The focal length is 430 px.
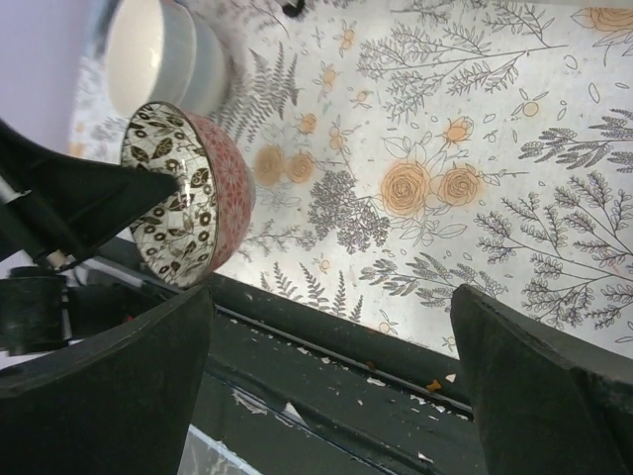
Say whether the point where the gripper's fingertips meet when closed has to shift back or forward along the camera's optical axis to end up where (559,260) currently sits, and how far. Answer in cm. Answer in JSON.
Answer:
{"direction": "forward", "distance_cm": 9.7}

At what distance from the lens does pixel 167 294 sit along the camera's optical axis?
1.597 feet

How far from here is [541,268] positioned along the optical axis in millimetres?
252

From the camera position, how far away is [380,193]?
32.7 cm

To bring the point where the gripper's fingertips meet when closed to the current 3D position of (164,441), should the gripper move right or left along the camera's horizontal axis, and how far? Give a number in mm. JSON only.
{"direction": "left", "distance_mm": 44}

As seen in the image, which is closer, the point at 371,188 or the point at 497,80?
the point at 497,80

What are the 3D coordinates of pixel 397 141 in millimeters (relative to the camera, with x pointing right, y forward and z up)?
(61, 322, 73)

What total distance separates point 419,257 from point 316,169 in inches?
4.85

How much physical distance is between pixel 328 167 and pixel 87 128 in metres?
0.47

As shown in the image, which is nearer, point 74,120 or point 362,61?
point 362,61

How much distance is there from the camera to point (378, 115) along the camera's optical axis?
33.4 centimetres

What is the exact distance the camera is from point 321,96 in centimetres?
37.2

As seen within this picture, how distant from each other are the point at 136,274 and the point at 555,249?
469 millimetres

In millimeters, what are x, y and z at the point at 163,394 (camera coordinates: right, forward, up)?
(-38, 108, -39)

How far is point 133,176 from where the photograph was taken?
303 millimetres

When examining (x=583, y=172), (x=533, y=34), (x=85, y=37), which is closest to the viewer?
(x=583, y=172)

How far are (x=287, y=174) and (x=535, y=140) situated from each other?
20.8cm

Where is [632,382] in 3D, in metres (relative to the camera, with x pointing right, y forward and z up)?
(0.048, 0.062, -0.022)

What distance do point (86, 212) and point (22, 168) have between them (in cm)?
4.4

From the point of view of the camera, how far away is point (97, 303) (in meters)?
0.50

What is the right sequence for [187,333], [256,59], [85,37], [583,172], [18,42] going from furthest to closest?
[85,37] > [18,42] > [256,59] > [583,172] > [187,333]

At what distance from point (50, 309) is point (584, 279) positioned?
1.541 ft

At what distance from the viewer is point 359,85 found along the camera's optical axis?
0.35 metres

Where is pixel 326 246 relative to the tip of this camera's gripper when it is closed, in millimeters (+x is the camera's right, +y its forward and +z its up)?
(4, 206, 12)

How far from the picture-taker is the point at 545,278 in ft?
0.82

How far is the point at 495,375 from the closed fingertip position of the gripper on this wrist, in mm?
60

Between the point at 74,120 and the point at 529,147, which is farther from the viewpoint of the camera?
the point at 74,120
